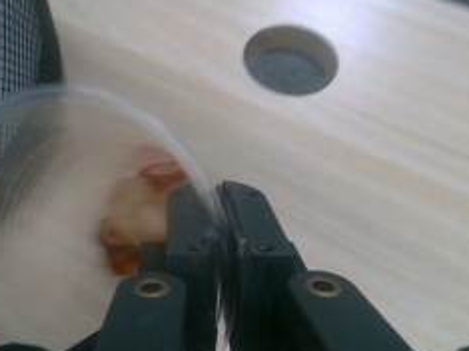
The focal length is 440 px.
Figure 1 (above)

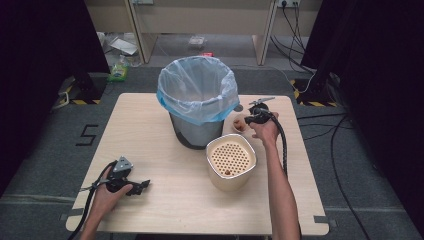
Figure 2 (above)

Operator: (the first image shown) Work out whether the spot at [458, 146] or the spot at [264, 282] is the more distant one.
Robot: the spot at [458, 146]
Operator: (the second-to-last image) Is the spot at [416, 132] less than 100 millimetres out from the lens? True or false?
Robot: false
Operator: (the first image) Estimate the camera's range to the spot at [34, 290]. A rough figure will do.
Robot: 164 millimetres
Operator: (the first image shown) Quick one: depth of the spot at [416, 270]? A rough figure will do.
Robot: 191 millimetres
